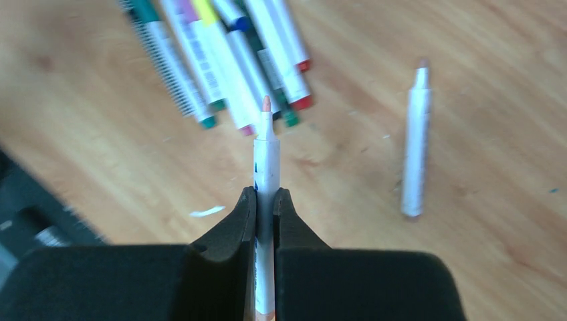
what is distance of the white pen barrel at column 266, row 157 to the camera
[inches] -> 5.2in
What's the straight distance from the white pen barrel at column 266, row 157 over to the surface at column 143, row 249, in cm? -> 10.0cm
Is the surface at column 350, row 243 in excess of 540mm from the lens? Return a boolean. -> false
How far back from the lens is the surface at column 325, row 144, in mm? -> 217mm
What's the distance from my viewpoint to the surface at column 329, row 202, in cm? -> 22.6cm
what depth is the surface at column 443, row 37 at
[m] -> 0.183m
